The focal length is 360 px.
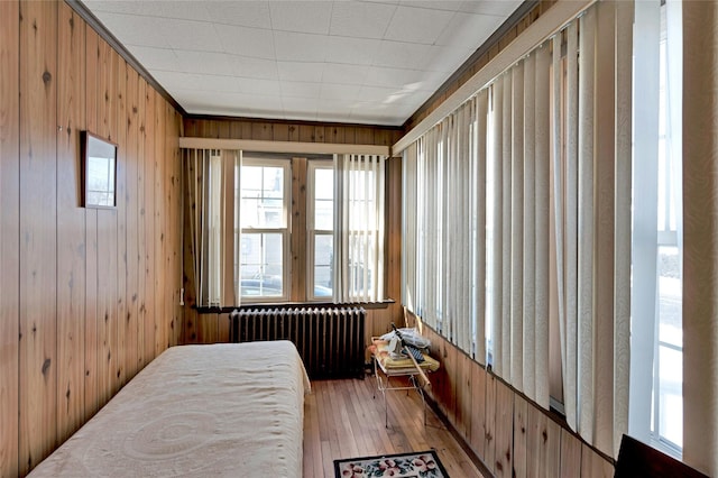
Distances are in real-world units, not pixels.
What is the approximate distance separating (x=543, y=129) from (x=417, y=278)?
1984 millimetres

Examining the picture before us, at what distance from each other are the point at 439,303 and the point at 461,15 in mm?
1979

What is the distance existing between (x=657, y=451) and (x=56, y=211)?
2.44 metres

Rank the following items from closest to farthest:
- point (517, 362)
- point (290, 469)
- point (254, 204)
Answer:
point (290, 469) < point (517, 362) < point (254, 204)

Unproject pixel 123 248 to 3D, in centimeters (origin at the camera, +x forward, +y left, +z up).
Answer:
(236, 154, -6)

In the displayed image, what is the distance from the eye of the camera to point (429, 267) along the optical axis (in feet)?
10.1

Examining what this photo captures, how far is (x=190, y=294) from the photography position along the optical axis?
358 cm

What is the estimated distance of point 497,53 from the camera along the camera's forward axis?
2.12 metres

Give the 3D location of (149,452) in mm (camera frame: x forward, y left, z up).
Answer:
(1492, 866, -884)

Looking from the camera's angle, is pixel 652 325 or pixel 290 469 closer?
pixel 652 325

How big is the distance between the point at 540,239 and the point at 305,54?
179cm

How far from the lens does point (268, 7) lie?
6.01 feet

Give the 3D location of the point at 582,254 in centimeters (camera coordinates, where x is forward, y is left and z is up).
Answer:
(138, -86, -6)

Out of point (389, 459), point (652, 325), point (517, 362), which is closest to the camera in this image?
point (652, 325)

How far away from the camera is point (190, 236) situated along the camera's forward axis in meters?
3.54

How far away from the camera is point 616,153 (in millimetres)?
1245

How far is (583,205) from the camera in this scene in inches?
54.2

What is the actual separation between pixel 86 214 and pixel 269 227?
189 centimetres

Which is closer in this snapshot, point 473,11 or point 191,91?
point 473,11

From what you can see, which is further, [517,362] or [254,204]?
[254,204]

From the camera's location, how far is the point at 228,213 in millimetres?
3535

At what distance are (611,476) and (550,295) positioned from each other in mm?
691

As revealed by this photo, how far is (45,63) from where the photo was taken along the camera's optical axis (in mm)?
1597
